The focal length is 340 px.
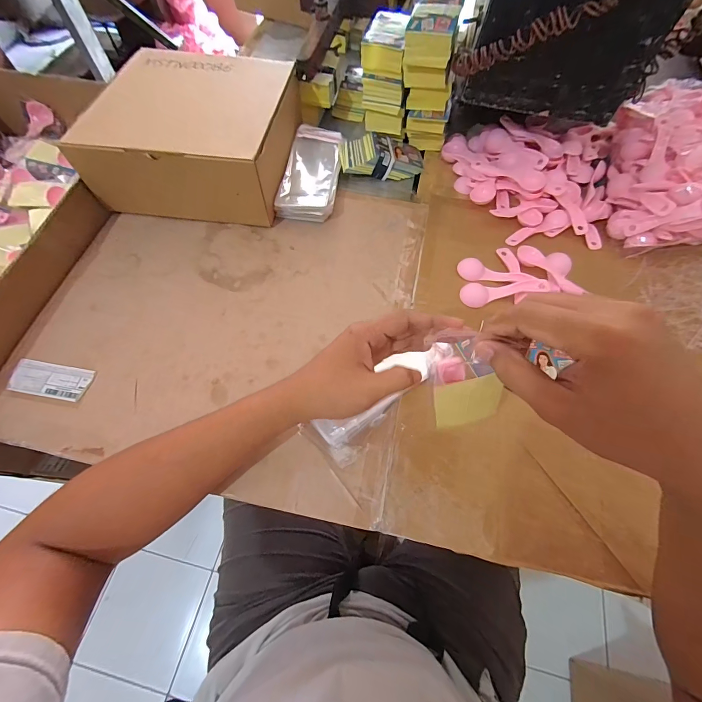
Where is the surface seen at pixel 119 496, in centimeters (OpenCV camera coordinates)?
(-19.7, 12.4, 28.5)

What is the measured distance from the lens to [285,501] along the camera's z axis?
344mm

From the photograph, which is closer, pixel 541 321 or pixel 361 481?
pixel 541 321

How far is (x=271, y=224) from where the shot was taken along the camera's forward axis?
0.492 m

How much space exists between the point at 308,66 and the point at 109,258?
16.45 inches

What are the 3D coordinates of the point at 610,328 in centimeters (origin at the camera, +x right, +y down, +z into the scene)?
(13.1, -1.2, 16.9)

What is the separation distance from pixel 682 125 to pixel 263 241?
0.630 metres

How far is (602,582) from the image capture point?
32.6 centimetres

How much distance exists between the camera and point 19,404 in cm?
38.4

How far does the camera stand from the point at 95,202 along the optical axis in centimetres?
48.0

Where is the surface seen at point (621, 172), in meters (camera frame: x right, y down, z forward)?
(0.412, -0.272, 0.512)

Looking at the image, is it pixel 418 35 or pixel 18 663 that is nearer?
pixel 18 663

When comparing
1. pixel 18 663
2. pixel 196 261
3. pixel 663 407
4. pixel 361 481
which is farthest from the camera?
pixel 196 261

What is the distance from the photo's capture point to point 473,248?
1.589 ft

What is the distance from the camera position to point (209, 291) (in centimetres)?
44.5

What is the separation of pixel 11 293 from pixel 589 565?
0.692 meters

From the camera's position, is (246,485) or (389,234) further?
(389,234)

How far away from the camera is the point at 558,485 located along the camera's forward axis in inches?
13.94

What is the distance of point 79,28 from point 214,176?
2043mm

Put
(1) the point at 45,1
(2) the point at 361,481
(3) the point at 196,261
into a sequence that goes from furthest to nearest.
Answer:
(1) the point at 45,1
(3) the point at 196,261
(2) the point at 361,481

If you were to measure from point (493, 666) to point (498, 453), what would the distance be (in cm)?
30.3

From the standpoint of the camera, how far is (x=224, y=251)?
477mm

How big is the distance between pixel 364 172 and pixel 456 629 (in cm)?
67.4
